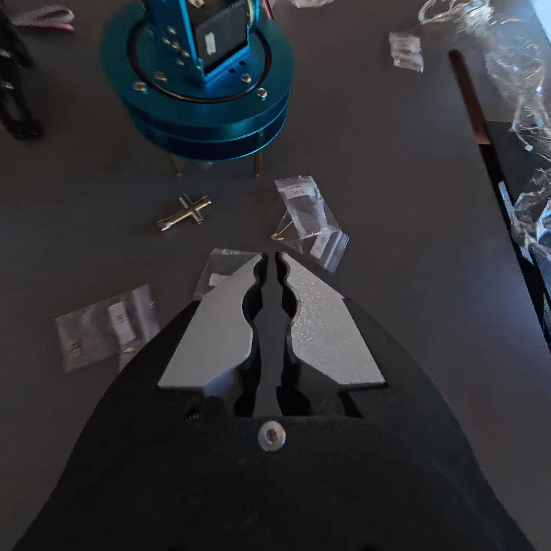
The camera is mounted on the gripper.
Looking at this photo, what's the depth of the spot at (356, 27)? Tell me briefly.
292 mm from the camera.
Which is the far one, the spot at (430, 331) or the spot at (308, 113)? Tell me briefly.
Farther: the spot at (308, 113)
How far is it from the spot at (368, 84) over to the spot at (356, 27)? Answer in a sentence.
I get 95 mm.
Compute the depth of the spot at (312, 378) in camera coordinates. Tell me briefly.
Maybe 68 mm.
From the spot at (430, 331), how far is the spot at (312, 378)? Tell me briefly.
Approximately 176 mm.
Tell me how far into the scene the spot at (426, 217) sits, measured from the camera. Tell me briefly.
Estimated at 227 mm.
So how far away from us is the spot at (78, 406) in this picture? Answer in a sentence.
That's 152 mm.
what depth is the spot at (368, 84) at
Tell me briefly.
Maybe 267 mm.
